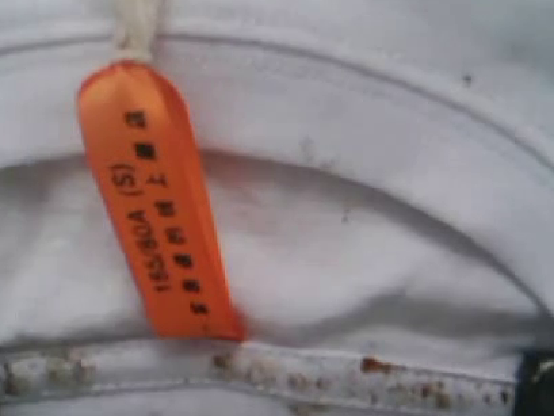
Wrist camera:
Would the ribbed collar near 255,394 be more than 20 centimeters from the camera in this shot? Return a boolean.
false
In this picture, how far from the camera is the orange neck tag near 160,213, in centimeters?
9.1 centimeters
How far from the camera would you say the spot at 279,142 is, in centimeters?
10.3 centimeters
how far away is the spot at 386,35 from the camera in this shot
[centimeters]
10.1 centimeters
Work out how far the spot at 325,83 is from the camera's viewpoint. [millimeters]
102 millimeters
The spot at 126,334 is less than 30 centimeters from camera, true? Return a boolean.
true
